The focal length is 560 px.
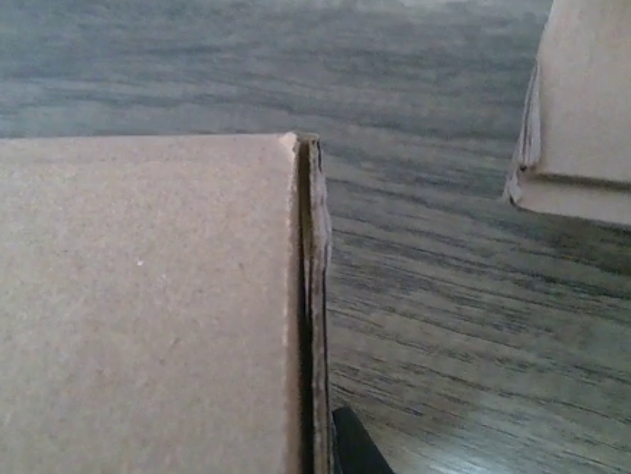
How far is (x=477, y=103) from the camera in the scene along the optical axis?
14.2 cm

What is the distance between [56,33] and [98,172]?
0.190m

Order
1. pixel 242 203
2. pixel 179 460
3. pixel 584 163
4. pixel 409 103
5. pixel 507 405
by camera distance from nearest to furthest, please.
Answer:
pixel 179 460 → pixel 242 203 → pixel 584 163 → pixel 507 405 → pixel 409 103

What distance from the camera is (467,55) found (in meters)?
0.145

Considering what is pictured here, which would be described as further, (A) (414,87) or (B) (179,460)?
(A) (414,87)

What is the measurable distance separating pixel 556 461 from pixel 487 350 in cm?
2.7

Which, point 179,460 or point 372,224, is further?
point 372,224

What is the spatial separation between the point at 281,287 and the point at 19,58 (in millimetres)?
231

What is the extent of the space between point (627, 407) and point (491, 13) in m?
0.097

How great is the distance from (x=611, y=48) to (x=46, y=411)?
116 mm

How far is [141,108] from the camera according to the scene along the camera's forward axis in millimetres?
197

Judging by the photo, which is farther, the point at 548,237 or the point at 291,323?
the point at 548,237

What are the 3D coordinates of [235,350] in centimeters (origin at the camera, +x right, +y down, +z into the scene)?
(-0.8, 1.1, 5.5)

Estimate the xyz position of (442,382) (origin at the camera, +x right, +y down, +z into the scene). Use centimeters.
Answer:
(3.1, 3.5, 13.6)

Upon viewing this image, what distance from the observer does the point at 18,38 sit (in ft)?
0.785

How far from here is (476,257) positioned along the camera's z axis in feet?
0.450

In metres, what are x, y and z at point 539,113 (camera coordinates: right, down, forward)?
(0.042, -0.023, 0.107)

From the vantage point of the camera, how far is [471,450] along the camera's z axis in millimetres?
131

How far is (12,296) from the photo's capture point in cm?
5.9

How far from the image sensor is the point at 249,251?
6.4 cm

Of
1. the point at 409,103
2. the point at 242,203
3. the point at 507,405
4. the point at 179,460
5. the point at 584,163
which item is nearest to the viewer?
the point at 179,460

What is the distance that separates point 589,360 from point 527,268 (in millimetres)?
23

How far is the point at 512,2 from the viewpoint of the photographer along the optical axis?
0.141 meters
